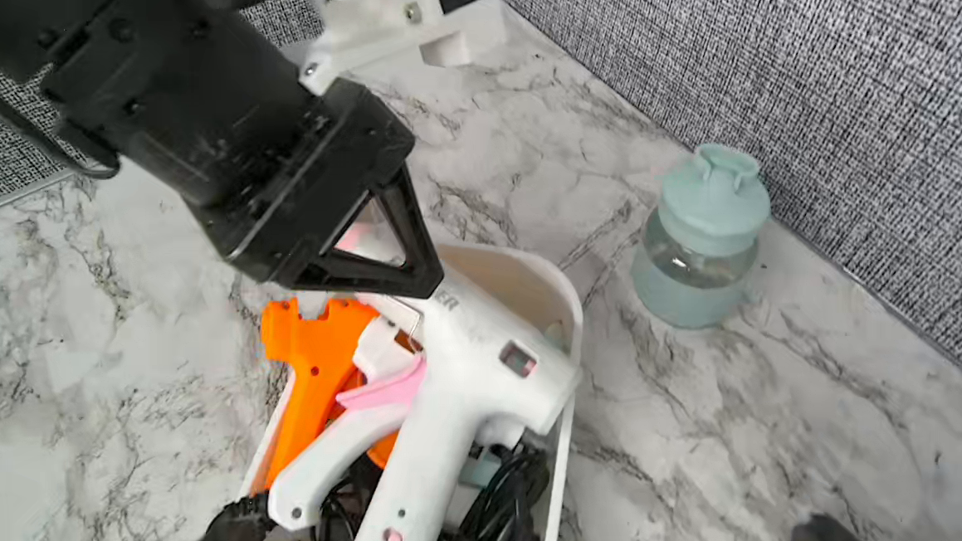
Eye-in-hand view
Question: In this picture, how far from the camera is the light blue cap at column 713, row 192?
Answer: 35.1 centimeters.

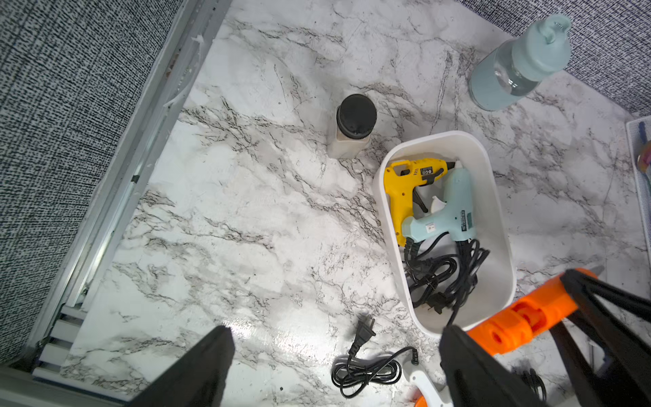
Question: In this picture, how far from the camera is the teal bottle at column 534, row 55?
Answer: 28.4 centimeters.

